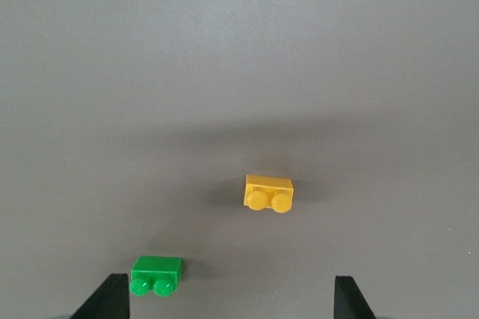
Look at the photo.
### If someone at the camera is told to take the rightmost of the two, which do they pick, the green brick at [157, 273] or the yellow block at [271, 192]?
the yellow block

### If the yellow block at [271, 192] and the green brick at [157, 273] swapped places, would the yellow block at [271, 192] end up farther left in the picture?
yes

